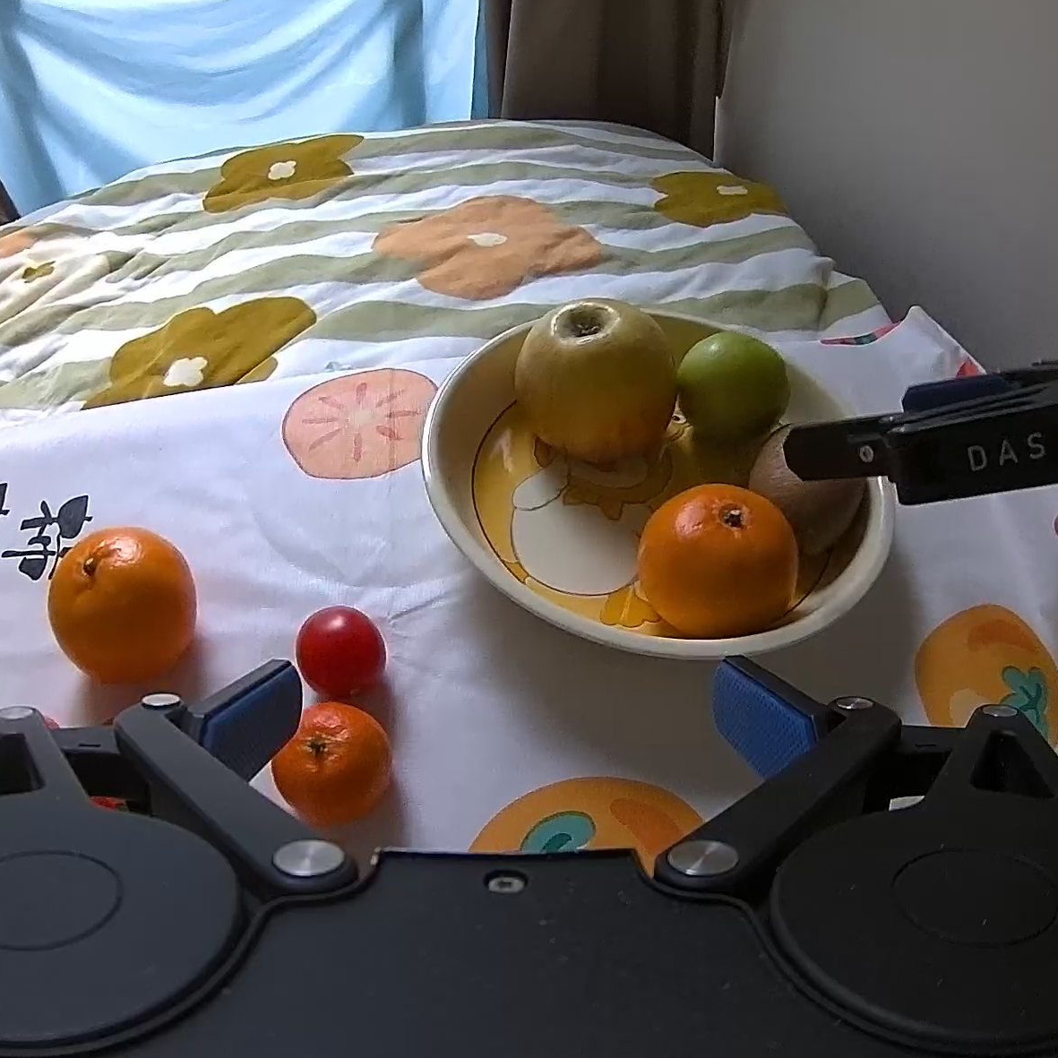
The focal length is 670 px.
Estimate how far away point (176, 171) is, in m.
1.02
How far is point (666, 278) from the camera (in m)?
0.78
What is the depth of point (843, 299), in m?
0.71
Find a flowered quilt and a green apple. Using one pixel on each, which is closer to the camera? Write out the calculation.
Flowered quilt: at (316, 254), depth ≈ 80.1 cm
Green apple: at (595, 376), depth ≈ 26.6 cm
Compare the depths: 26.6 < 80.1
Closer: green apple
